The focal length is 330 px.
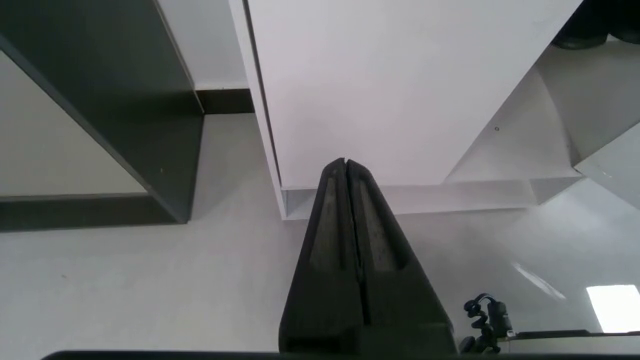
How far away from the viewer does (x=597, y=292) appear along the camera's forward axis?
45.8 centimetres

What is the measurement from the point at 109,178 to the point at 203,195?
0.165 m

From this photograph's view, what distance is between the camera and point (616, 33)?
272 mm

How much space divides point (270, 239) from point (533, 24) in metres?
0.381

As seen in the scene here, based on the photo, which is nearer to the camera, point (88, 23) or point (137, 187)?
point (88, 23)

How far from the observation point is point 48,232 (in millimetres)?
463

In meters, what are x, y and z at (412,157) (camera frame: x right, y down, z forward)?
(0.095, -0.030, 0.342)

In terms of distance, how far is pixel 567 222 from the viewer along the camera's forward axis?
1.644 feet

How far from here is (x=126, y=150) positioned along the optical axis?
12.53 inches

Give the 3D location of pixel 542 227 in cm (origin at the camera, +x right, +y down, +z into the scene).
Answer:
(33.6, 6.2, 49.7)

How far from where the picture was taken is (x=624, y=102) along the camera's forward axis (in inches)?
13.28

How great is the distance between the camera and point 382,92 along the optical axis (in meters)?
0.259

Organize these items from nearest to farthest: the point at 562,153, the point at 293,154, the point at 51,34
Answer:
the point at 51,34, the point at 293,154, the point at 562,153

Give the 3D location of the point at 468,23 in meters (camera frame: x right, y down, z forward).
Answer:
(0.095, -0.105, 0.211)

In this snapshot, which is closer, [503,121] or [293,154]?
[293,154]

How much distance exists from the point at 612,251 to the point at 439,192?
268 millimetres

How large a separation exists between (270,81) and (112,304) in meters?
0.378

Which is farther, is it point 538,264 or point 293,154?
point 538,264

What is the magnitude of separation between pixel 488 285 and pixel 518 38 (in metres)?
0.351

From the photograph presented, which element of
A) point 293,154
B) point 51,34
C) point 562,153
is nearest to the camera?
point 51,34

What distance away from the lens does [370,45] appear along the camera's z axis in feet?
0.725

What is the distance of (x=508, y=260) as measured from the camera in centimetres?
47.5

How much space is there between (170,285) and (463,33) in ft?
1.436
